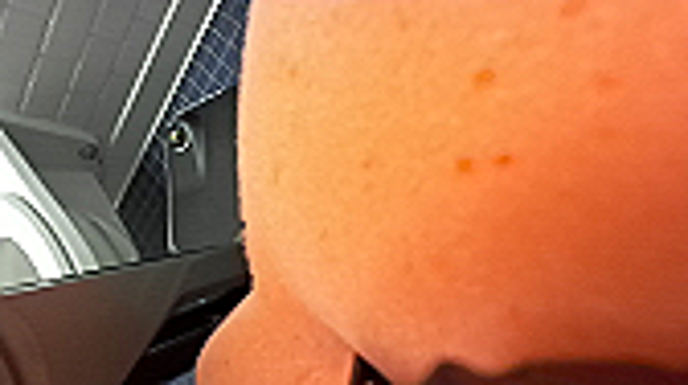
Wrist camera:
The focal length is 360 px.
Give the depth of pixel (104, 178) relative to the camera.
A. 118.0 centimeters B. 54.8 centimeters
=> A
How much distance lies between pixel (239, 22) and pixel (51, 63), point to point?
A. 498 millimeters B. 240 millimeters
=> A
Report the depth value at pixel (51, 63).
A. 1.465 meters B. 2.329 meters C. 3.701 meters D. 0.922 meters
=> D
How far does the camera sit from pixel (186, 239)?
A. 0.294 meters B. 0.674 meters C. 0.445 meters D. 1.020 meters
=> B
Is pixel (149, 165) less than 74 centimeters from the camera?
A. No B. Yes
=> A
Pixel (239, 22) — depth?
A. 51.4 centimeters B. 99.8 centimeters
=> B
